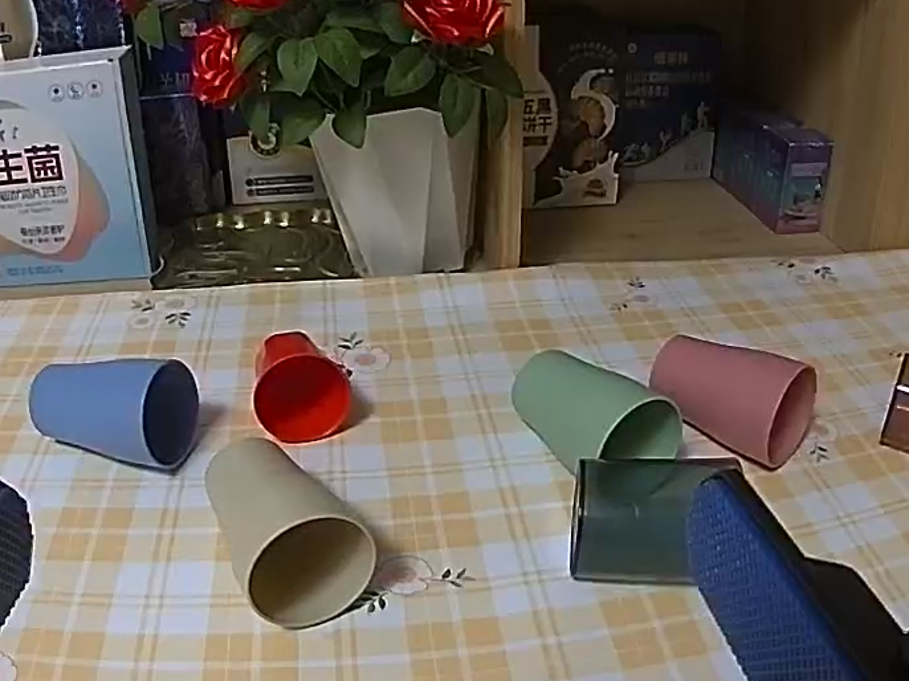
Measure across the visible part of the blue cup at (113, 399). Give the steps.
Physical size: about 6.4 cm
Edge pixels: (110, 457), (116, 359)
Size in pixels = sqrt((116 - 110)^2 + (457 - 359)^2) = 98 px
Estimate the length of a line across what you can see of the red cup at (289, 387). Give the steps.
Physical size: about 6.5 cm
Edge pixels: (255, 387), (350, 387)
Size in pixels = 350 - 255 = 95 px
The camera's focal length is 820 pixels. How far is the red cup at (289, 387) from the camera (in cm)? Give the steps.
Depth = focal length * physical size / size in pixels = 820 * 6.5 / 95 = 56.1 cm
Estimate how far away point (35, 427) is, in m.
0.529
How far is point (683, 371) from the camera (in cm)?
51.4
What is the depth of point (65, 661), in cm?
37.0
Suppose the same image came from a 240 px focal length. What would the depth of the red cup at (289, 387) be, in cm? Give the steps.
Depth = focal length * physical size / size in pixels = 240 * 6.5 / 95 = 16.4 cm
